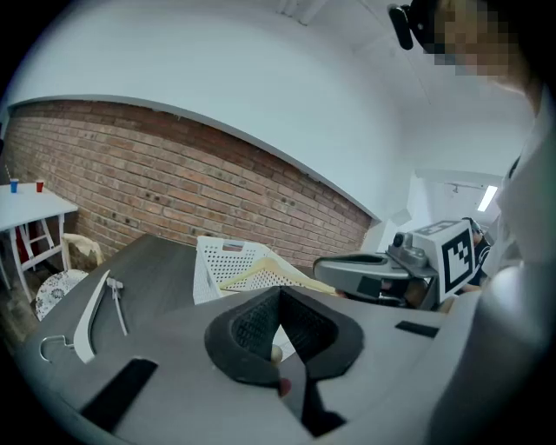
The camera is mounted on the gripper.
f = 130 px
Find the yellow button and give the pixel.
I can't see the yellow button here.
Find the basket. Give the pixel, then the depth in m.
(217, 261), 0.409 m
